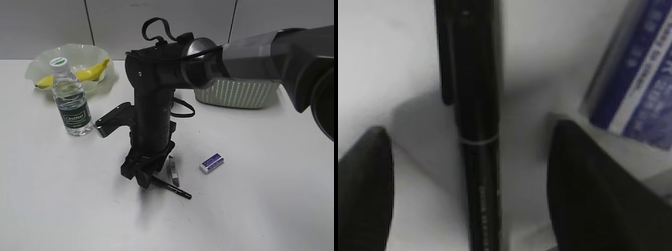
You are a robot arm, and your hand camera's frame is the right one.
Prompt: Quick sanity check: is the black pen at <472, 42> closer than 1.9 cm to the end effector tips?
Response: No

